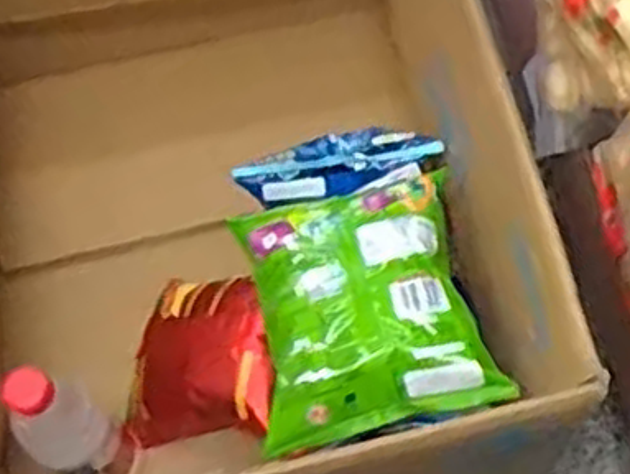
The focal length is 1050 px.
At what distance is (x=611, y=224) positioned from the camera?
804 millimetres

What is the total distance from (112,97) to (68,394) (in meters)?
0.440

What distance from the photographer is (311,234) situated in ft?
2.403

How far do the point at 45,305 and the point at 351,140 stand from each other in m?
0.362

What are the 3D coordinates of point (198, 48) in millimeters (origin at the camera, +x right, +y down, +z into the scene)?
(-125, -203, 1136)

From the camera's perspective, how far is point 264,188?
860 mm

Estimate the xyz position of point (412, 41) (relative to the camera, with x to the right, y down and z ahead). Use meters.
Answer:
(0.103, -0.209, 1.111)

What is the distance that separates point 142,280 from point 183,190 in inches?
6.06

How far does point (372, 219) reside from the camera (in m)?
0.727

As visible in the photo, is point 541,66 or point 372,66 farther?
point 372,66

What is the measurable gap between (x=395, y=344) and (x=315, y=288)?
0.069m

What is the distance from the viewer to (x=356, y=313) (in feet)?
2.278

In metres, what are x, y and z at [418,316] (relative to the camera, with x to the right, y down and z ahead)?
(0.067, 0.052, 0.678)

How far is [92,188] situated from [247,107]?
7.38 inches

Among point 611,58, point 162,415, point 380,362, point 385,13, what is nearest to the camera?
point 380,362

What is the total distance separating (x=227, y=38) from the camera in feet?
3.705

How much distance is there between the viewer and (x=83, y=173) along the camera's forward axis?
115.4cm

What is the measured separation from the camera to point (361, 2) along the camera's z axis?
1.104 metres

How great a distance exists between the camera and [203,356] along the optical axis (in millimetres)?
872

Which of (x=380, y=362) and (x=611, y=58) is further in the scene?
(x=611, y=58)

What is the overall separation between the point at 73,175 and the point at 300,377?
1.778 feet

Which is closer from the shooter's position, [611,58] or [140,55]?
[611,58]

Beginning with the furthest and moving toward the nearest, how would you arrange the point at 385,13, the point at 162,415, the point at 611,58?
1. the point at 385,13
2. the point at 162,415
3. the point at 611,58
